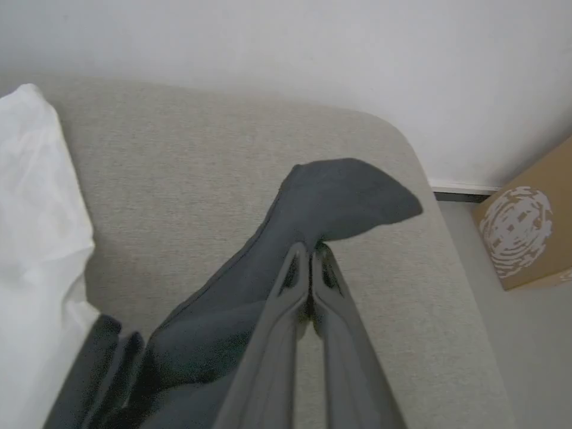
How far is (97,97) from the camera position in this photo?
0.323 m

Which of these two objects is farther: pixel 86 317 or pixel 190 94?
pixel 190 94

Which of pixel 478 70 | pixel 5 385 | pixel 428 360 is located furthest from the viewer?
pixel 478 70

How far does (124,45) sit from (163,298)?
0.385 meters

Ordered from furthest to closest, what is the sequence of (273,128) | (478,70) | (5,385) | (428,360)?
(478,70) > (273,128) > (428,360) > (5,385)

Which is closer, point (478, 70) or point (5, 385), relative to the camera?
point (5, 385)

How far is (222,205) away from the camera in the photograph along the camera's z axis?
0.906 feet

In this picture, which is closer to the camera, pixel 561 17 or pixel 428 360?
pixel 428 360

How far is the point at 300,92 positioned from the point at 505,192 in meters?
0.628

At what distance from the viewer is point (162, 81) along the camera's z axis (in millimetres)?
471

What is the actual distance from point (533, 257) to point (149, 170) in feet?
2.769

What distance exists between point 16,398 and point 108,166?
0.182 m

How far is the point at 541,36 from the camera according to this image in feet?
1.379

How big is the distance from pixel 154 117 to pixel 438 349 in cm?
36.0

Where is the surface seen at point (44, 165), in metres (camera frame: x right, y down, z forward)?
(-0.194, -0.040, 0.247)

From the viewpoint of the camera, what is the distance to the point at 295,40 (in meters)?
0.425

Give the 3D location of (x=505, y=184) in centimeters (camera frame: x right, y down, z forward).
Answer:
(63.7, -8.8, 79.5)

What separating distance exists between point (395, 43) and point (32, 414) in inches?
21.83

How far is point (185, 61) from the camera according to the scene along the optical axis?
1.461 feet

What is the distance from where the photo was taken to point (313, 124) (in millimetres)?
368

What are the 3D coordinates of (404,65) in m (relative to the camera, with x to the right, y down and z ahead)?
(0.194, -0.245, 0.464)

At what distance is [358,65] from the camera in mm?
460

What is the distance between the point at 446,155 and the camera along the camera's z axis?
0.666 metres
